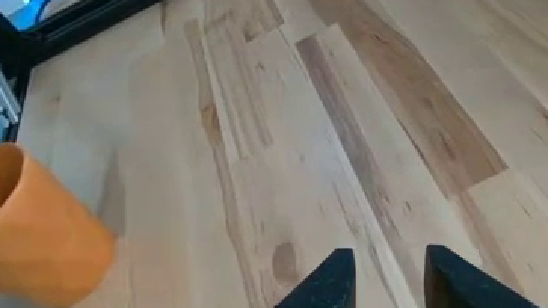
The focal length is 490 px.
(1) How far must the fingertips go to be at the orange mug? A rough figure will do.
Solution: roughly 11 inches
